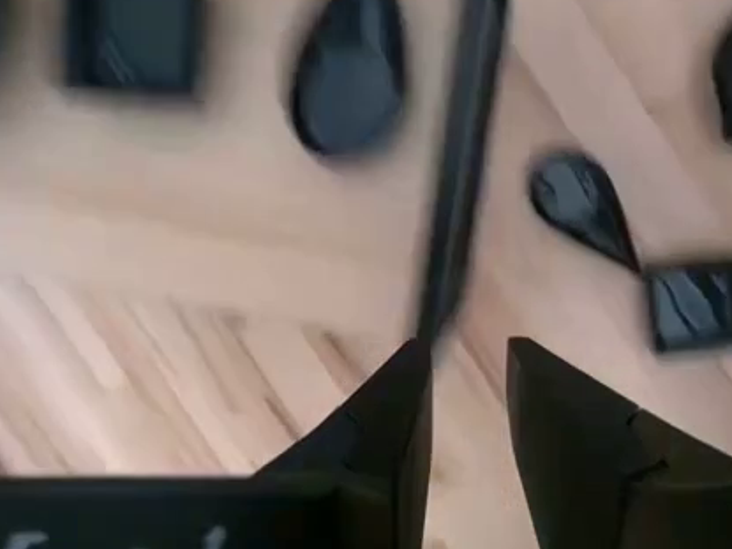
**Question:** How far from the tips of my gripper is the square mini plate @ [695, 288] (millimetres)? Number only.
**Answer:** 303

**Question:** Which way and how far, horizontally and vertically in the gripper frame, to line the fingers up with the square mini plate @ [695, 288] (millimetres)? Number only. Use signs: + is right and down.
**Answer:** (164, 80)

